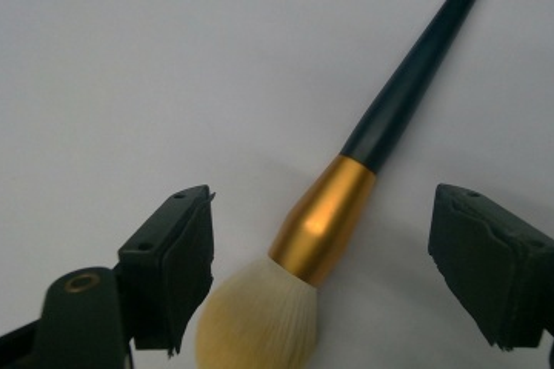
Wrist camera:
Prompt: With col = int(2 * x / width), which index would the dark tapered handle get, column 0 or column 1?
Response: Column 1.

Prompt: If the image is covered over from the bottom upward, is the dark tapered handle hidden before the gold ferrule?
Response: No.

